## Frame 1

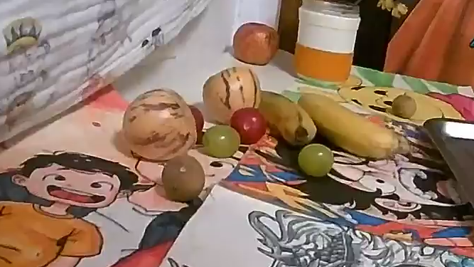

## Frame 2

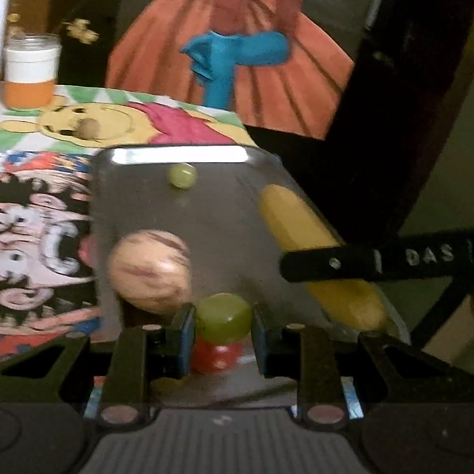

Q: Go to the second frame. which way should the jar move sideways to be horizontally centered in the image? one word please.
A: right
